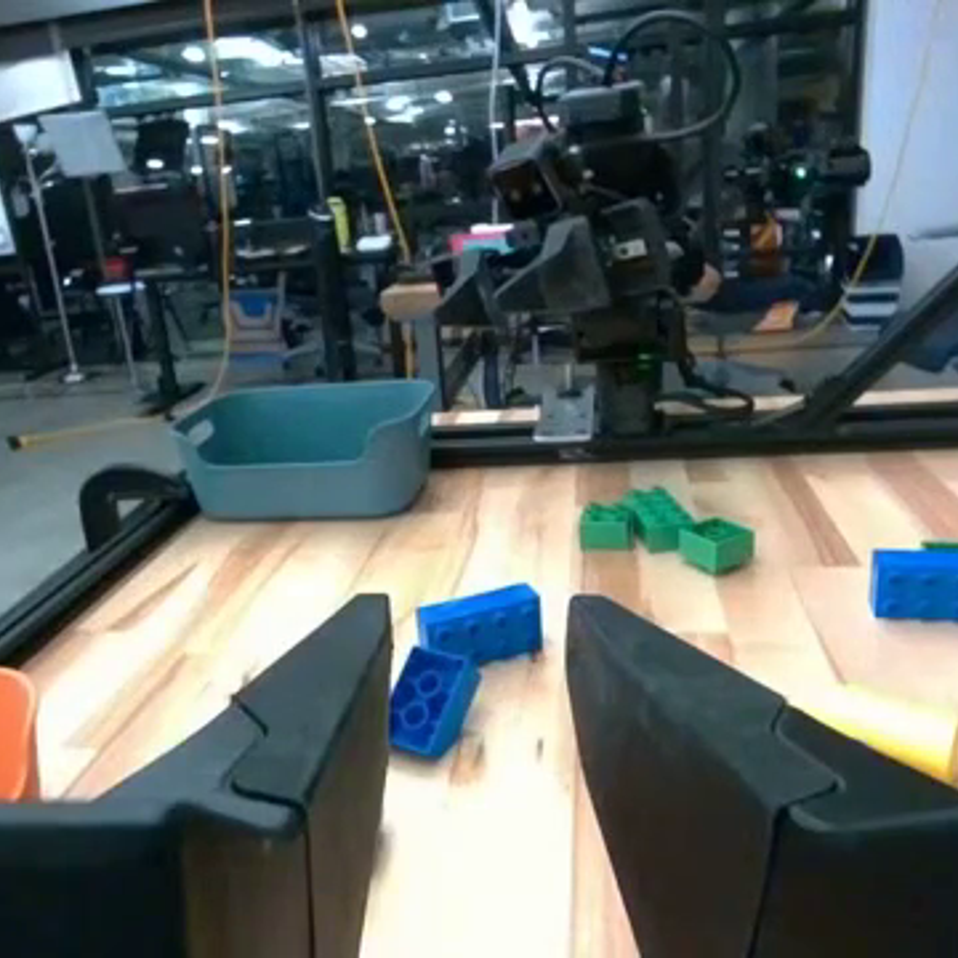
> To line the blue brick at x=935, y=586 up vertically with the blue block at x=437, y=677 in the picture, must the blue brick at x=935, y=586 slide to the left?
Yes
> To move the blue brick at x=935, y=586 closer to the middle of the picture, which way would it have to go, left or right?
Left
